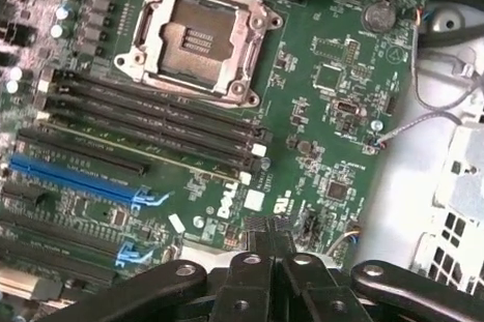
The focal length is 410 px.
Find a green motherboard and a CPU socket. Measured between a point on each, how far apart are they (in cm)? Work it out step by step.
Green motherboard: pixel (76, 130), depth ≈ 28.6 cm
CPU socket: pixel (200, 32), depth ≈ 28.1 cm
Gap across the image ≈ 11.2 cm
Depth gap = 28.6 − 28.1 = 0.5 cm
Straight-line distance = √(gap across the image² + depth gap²) = √(11.2² + 0.5²) = 11.2 cm
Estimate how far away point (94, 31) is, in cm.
27.7
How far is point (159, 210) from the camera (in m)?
0.29
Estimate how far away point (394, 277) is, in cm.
9.9
